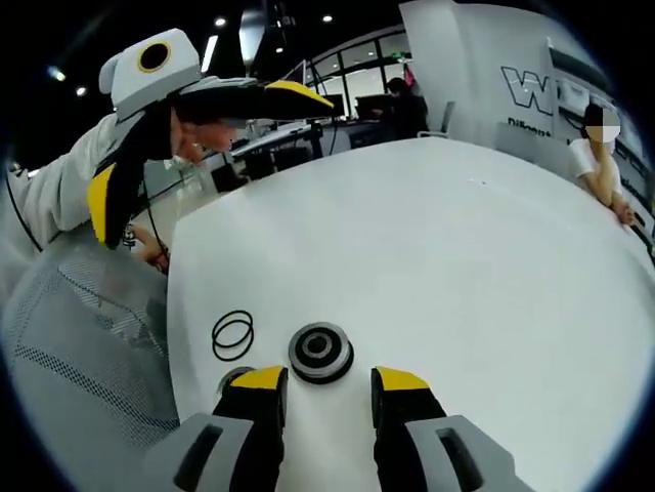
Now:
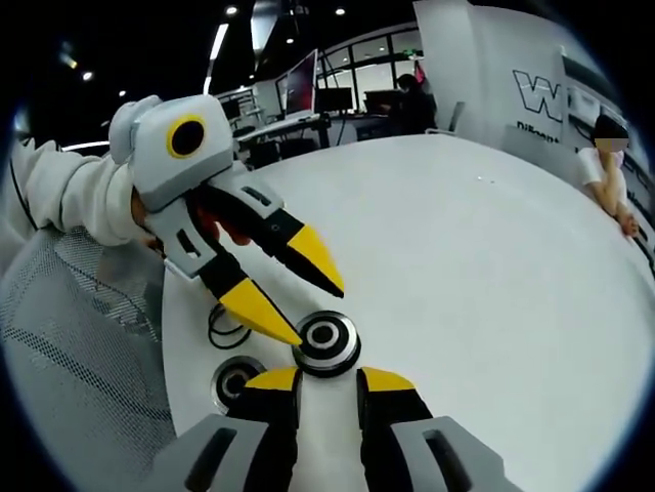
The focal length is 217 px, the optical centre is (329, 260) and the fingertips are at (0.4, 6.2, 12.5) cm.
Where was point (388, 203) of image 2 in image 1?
[380, 212]
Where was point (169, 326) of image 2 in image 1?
[174, 340]
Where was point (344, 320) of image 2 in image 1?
[337, 331]
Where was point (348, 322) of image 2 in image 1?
[341, 333]
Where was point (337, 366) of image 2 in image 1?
[331, 373]
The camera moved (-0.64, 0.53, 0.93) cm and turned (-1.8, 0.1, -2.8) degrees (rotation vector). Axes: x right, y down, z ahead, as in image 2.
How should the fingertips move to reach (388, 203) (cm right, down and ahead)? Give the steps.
Same point in image 1: (380, 212)
Lens distortion: small
Corrected for the turn = (380, 212) rotated by (1.8, -0.1, 2.8) degrees = (382, 207)
Parallax in x = 382 - 388 = -6 px, too small to triangulate
Estimated depth: about 28.3 cm
Right of the camera: about 8.0 cm
Down from the camera: about -7.9 cm
From the fingertips = (right, down, depth) - fingertips = (8.0, -7.9, 28.3) - (0.4, 6.2, 12.5) = (7.6, -14.1, 15.8) cm
If I closed now, would that point be between the fingertips? no
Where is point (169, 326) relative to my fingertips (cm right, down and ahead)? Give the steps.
Same point in image 1: (174, 340)
Lens distortion: too large to triangulate
Estimated depth: about 16.3 cm
Right of the camera: about -15.8 cm
Down from the camera: about 6.5 cm
From the fingertips = (right, down, depth) - fingertips = (-15.8, 6.5, 16.3) - (0.4, 6.2, 12.5) = (-16.2, 0.3, 3.8) cm
If I closed now, would that point be between the fingertips? no
